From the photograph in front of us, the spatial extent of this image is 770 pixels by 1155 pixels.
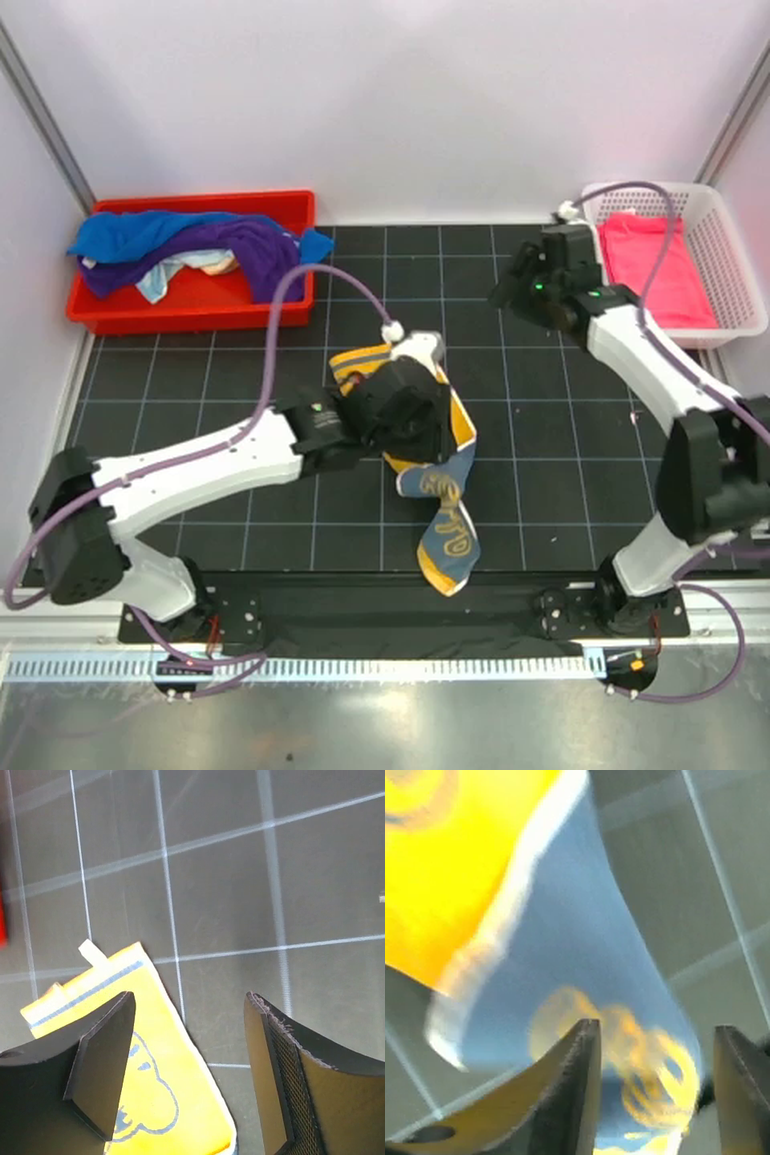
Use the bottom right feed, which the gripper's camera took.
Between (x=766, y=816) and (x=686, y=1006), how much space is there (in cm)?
13.7

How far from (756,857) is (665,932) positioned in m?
0.083

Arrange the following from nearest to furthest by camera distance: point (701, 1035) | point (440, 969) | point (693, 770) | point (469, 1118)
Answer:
1. point (469, 1118)
2. point (440, 969)
3. point (693, 770)
4. point (701, 1035)

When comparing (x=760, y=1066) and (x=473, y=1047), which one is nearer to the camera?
(x=760, y=1066)

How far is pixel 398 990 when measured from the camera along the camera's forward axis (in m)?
0.293

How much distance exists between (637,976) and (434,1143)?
25.2 centimetres

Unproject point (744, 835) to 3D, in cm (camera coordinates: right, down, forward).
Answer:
(10.9, -8.3, 33.6)

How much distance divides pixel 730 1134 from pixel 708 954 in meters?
0.235

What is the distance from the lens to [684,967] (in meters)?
0.336

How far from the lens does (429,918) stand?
288 mm

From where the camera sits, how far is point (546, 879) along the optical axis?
296 mm

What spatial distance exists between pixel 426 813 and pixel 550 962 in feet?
0.322

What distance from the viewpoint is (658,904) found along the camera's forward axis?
1.070 ft

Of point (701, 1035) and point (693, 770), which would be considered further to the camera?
point (701, 1035)

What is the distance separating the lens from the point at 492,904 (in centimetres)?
29.3

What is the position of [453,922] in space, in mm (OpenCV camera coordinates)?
(-63, -21, 290)

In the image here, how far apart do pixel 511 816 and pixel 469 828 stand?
0.023m

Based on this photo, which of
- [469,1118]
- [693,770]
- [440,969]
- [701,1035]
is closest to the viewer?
[469,1118]

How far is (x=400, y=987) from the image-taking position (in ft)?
0.961

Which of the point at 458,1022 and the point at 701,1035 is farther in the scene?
the point at 701,1035

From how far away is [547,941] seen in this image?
0.300 metres

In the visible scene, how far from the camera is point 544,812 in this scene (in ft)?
0.972

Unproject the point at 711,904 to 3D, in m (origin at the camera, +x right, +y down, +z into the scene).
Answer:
(0.086, -0.038, 0.336)
